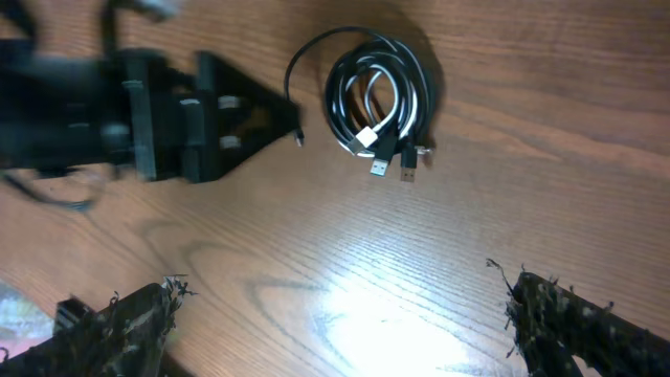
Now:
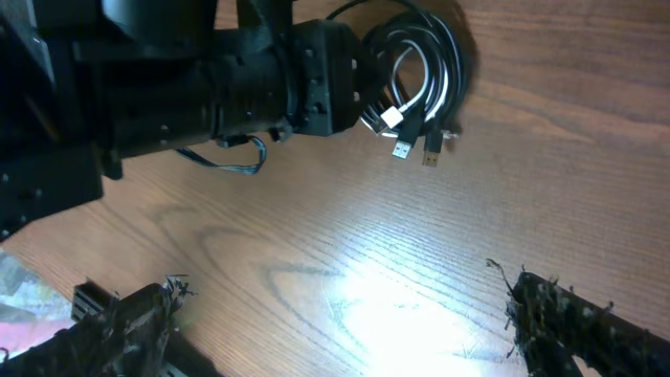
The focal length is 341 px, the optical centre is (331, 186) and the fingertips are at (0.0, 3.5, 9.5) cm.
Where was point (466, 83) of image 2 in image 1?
[434, 102]
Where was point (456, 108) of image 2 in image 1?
[429, 125]
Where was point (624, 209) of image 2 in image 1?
[591, 225]
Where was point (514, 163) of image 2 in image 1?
[488, 180]
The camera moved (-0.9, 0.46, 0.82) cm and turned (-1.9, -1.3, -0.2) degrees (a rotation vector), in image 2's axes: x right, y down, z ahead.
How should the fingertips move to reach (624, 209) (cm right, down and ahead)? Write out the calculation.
In image 1: (591, 225)
Lens distortion: small
With the camera's turn undone = (591, 225) rotated by (1.9, 1.3, 0.2) degrees = (602, 215)
Disparity in x = 602 − 624 = -22 px
Pixels from centre = 602 − 331 = 271 px
Depth = (focal length × move right − pixels from centre × move ahead) ÷ disparity = (341 × (-0.9) − 271 × 0.82) ÷ (-22) = (-306.9 − 222.22) ÷ (-22) = -529.12 ÷ (-22) = 24.1 cm
Right of the camera ≈ 21.0 cm
Down from the camera ≈ 1.7 cm
From the fingertips = (right, down, depth) − fingertips = (21.0, 1.7, 24.1) − (0.0, 3.5, 9.5) = (21.0, -1.8, 14.6) cm
Between the fingers? no
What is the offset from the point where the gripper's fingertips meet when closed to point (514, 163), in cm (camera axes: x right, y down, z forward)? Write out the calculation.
In image 1: (488, 180)
Lens distortion: small
With the camera's turn undone = (488, 180) rotated by (1.9, 1.3, 0.2) degrees = (498, 169)
Disparity in x = 498 − 514 = -16 px
Pixels from centre = 498 − 331 = 167 px
Depth = (focal length × move right − pixels from centre × move ahead) ÷ disparity = (341 × (-0.9) − 167 × 0.82) ÷ (-16) = (-306.9 − 136.94) ÷ (-16) = -443.84 ÷ (-16) = 27.7 cm
Right of the camera = (x − centre x) × depth ÷ focal length = (514 − 331) × 27.7 ÷ 341 = 14.9 cm
Down from the camera = (y − centre y) × depth ÷ focal length = (163 − 186) × 27.7 ÷ 341 = -1.9 cm
From the fingertips = (right, down, depth) − fingertips = (14.9, -1.9, 27.7) − (0.0, 3.5, 9.5) = (14.9, -5.4, 18.2) cm
Between the fingers? no
